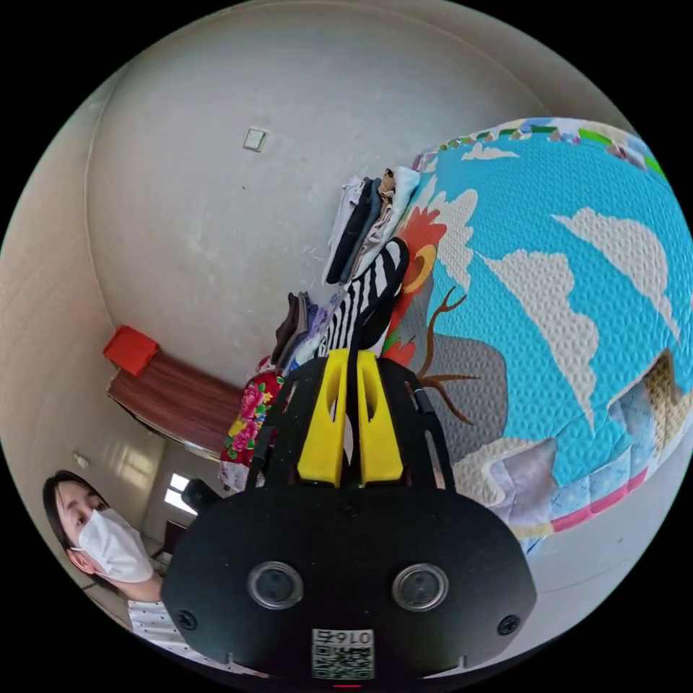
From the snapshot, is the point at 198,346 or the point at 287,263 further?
the point at 198,346

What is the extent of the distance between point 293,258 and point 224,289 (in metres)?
0.61

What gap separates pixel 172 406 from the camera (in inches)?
62.90

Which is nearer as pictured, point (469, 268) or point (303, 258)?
point (469, 268)

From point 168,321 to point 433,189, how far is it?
7.329 feet

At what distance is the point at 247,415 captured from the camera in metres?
1.46

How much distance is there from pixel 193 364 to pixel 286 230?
73.28 inches

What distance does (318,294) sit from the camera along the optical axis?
4.475 ft

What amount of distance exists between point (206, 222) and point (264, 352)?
1173mm

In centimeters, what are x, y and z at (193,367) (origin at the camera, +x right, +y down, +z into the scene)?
(-181.3, 15.4, 195.7)

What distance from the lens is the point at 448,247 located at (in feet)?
0.97

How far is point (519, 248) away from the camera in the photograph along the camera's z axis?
0.16 m

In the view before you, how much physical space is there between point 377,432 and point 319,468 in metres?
0.03

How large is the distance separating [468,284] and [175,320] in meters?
2.19

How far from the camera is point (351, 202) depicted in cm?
67.7

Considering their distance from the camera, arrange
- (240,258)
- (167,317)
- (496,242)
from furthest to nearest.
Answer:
(167,317) > (240,258) > (496,242)

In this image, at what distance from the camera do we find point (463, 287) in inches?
9.31

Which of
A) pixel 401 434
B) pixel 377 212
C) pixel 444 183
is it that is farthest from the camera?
pixel 377 212

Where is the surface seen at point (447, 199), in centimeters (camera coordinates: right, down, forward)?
(21.1, -33.4, 33.6)

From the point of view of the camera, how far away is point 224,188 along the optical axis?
80.7 centimetres

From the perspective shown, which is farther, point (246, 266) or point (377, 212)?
point (246, 266)

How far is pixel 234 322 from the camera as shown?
153.8 centimetres

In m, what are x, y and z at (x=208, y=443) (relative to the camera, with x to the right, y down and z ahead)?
(-1.461, 0.924, 1.705)
